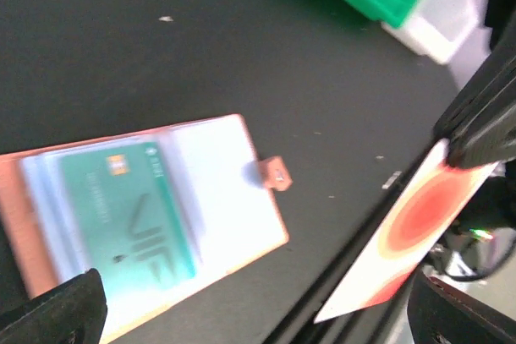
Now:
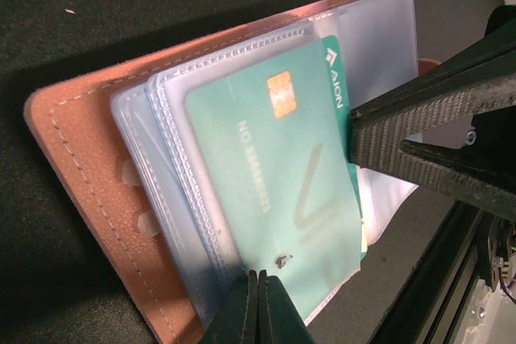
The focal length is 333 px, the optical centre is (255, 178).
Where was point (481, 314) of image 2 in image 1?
hidden
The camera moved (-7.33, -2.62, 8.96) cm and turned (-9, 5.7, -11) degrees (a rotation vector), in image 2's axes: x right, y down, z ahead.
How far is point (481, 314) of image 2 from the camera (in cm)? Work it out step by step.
In image 1: hidden, so can't triangulate
Depth ~ 29.8 cm
